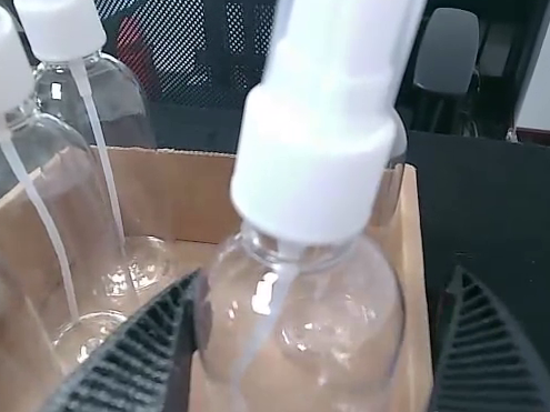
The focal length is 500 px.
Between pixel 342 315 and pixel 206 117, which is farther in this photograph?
pixel 206 117

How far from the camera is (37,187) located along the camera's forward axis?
14.2 centimetres

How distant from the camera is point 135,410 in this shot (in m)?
0.08

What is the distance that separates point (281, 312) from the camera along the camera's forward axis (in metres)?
0.10

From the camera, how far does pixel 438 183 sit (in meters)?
0.28

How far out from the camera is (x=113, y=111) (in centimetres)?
17.2

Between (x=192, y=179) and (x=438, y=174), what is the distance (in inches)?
5.69

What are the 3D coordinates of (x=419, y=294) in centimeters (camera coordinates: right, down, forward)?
(4.4, 2.7, 15.4)

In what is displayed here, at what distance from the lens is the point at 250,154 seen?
0.08m

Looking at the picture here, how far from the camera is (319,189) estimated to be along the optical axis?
7.9 cm

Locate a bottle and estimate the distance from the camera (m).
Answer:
[308,218], 0.082 m

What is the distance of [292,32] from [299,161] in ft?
0.06

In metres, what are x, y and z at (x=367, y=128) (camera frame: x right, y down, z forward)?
(0.014, -0.012, 0.078)

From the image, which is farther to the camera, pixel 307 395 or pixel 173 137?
pixel 173 137

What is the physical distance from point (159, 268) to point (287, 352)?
0.13 meters

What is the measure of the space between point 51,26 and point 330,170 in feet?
0.39

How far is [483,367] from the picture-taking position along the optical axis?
8.9 centimetres

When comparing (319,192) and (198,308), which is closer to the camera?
(319,192)
